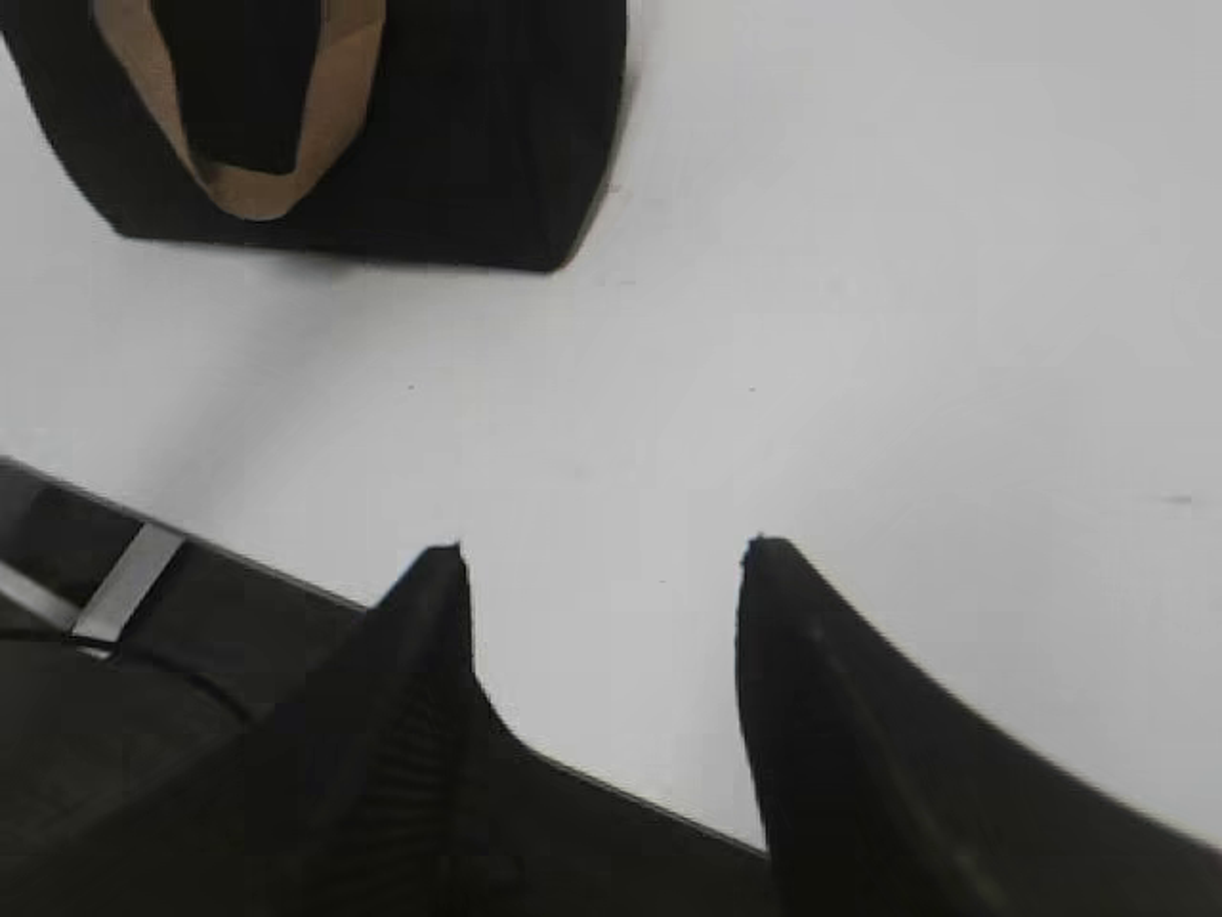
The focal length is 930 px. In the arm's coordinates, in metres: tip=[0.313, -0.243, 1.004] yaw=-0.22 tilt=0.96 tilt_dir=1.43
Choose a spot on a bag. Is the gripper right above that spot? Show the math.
Bag: at (440, 134)
Where the gripper would land: (668, 835)
Error right in the picture ≈ -0.078 m
Error up in the picture ≈ 0.257 m
Picture right, in the arm's axes = (cos(yaw), sin(yaw)) = (cos(-0.22), sin(-0.22)) = (0.976, -0.218)
Picture up, in the arm's axes = (-sin(yaw), cos(yaw)) = (0.218, 0.976)
Move = error right × picture right + error up × picture up = -0.078 × (0.976, -0.218) + 0.257 × (0.218, 0.976) = (-0.020, 0.268) m
New position = tip + move = (0.313, -0.243) + (-0.020, 0.268) = (0.293, 0.025) m
Distance to move = √((-0.020)² + 0.268²) = 0.269 m
Lined up (within 0.02 m)? 0.269 ≥ 0.02, so no
